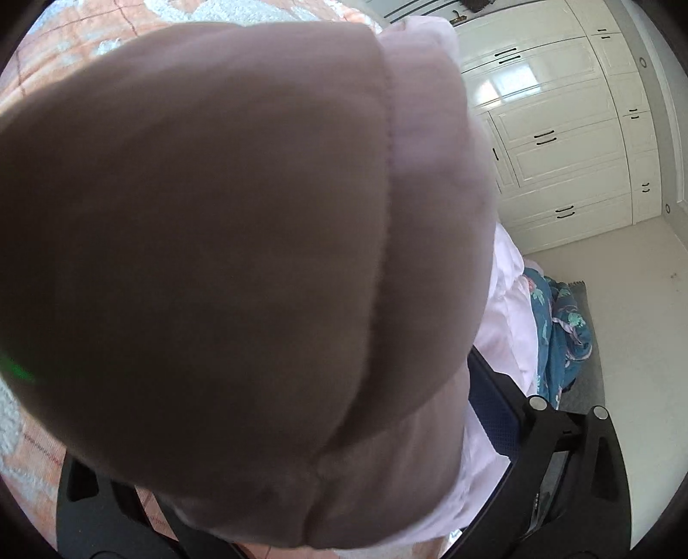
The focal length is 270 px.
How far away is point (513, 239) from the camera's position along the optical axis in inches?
93.66

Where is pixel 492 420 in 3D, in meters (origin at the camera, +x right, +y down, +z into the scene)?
(0.050, 0.049, 0.069)

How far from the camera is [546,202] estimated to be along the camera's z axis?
76.84 inches

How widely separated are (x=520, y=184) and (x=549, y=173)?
338 millimetres

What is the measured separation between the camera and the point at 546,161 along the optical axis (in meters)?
1.717

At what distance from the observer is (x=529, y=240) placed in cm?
228.9

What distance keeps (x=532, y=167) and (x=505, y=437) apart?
2.640 m

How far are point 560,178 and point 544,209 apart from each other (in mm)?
378

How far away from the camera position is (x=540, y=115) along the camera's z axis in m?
1.477

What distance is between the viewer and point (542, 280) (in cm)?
109.9

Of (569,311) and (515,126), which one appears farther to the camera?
(515,126)

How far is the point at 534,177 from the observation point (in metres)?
1.873

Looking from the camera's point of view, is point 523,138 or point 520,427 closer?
point 520,427

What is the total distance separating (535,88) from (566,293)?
1712 millimetres

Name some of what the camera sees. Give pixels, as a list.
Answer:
- pale pink quilted padded garment [241, 258]

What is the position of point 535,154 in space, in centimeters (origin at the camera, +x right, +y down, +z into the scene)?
(171.8, -107.3, 173.4)

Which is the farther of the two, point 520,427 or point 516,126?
point 516,126

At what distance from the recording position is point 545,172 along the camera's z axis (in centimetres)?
177.9
